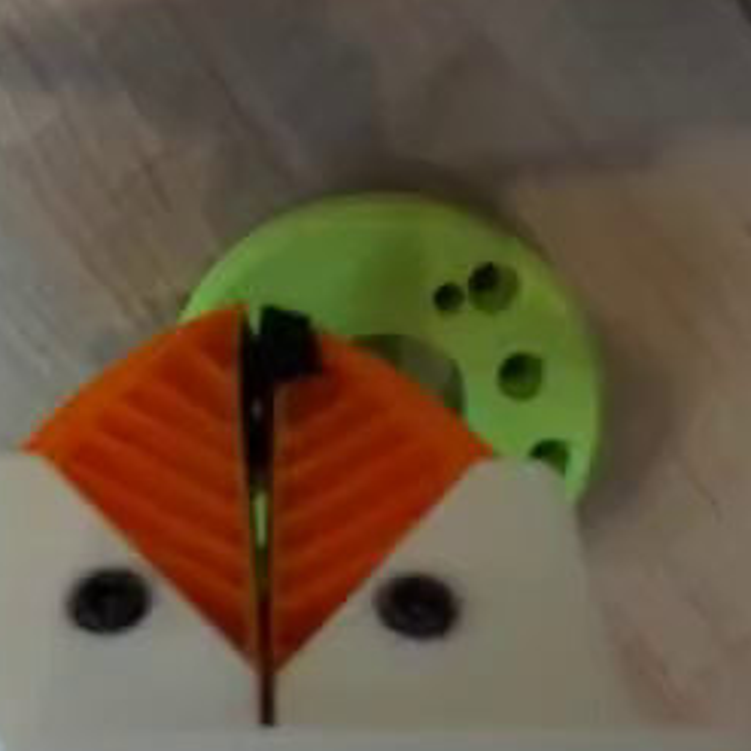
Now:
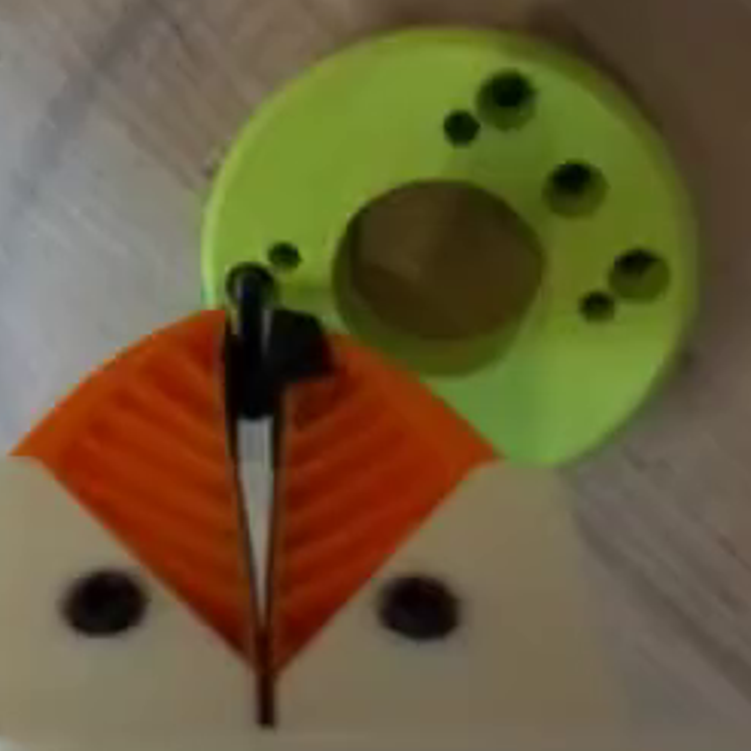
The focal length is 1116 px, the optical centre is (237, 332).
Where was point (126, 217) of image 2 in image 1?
[56, 334]
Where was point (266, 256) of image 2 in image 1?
hidden
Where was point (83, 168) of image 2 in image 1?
[22, 280]
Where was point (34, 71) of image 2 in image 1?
out of view
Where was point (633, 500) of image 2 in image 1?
hidden
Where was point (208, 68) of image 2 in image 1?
[167, 205]
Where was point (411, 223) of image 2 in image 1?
hidden
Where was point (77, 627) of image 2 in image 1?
on the gripper
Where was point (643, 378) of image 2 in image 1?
hidden
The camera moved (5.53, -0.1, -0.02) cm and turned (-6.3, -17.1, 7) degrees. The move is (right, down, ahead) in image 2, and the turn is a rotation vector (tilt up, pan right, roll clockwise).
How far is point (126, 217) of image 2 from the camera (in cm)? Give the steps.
In image 1: (56, 334)
Lens distortion: small
Without the rotation = (56, 334) rotated by (6.3, 17.1, -7) degrees = (385, 212)
Shift in x = 385 - 126 = 259 px
Pixels from centre = 385 - 237 = 148 px
Depth = (focal length * move right - pixels from centre * move ahead) / shift = (1116 * 5.53 - 148 * (-0.02)) / 259 = (6171.48 - (-2.96)) / 259 = 6174.44 / 259 = 23.8 cm
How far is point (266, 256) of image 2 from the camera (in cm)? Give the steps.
In image 1: hidden, so can't triangulate
Depth ≈ 21.5 cm
